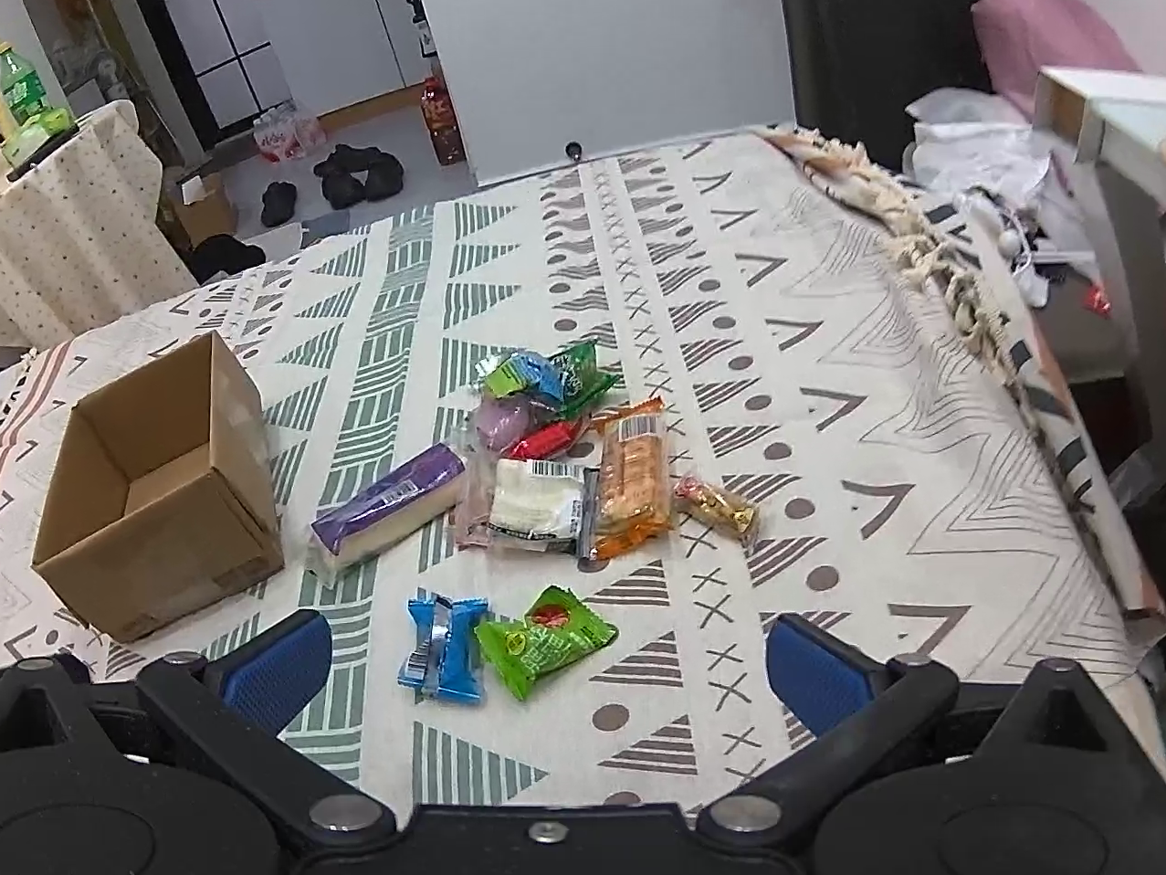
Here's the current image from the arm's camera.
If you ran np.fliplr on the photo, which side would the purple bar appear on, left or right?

Right

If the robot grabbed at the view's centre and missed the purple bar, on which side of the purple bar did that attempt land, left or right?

Right

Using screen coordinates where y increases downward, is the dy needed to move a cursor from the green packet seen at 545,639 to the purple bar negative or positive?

Negative

